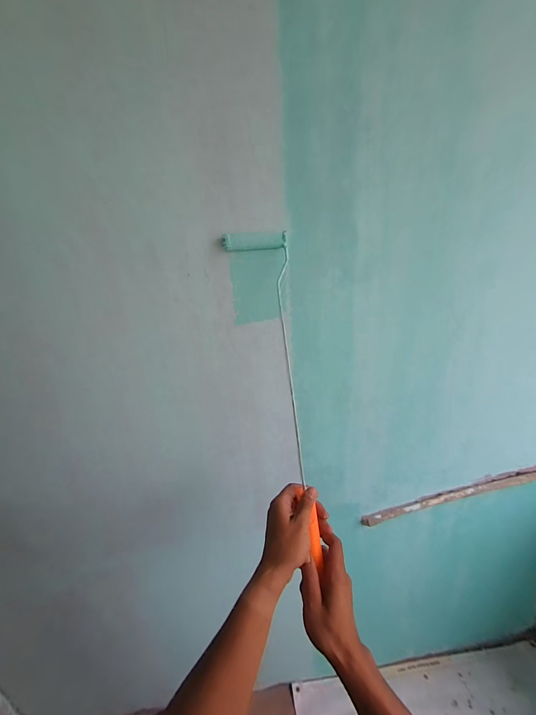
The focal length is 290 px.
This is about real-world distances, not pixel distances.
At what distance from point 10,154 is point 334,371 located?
0.685 m

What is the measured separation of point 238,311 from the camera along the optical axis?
0.585 meters

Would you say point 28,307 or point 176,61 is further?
point 28,307

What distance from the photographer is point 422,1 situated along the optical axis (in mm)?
430

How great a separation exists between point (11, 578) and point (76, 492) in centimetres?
51.8

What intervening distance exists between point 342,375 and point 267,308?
0.770 ft

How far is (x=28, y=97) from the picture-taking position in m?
0.431

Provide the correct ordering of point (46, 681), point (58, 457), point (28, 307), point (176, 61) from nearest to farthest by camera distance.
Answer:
point (176, 61) < point (28, 307) < point (58, 457) < point (46, 681)

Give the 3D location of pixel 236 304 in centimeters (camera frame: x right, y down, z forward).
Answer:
(-6.4, -10.5, 57.9)

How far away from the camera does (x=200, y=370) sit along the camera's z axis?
618 mm

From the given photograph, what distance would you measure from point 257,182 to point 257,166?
24 millimetres

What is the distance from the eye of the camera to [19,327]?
0.566 metres

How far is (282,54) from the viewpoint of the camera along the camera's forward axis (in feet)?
1.465

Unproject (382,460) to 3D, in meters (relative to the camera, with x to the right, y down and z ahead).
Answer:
(0.294, 0.265, 0.742)

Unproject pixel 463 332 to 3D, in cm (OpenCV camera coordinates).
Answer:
(43.9, -5.6, 65.1)

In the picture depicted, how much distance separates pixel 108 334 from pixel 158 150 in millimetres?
341

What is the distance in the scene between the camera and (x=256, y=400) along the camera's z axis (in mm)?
662

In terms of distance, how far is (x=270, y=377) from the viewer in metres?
0.643

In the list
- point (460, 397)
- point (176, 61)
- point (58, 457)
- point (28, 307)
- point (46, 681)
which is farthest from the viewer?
point (46, 681)

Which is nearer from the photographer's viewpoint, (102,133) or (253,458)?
(102,133)

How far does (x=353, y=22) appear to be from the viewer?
0.438 metres

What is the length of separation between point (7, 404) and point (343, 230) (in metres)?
0.776

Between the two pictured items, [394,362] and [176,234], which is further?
[394,362]
